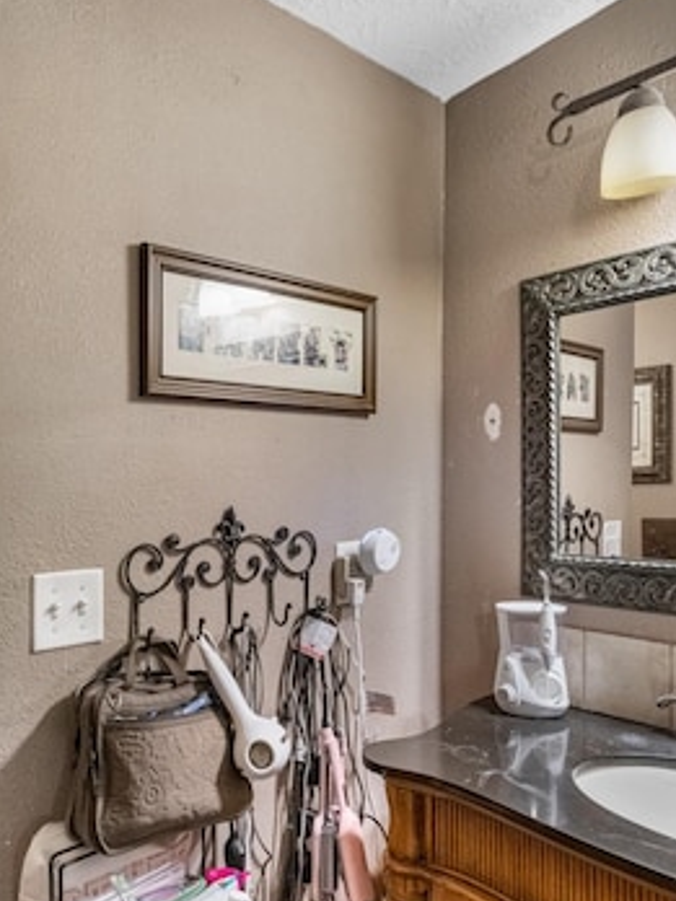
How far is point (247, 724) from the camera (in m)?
1.137
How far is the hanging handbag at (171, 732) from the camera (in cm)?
105.6
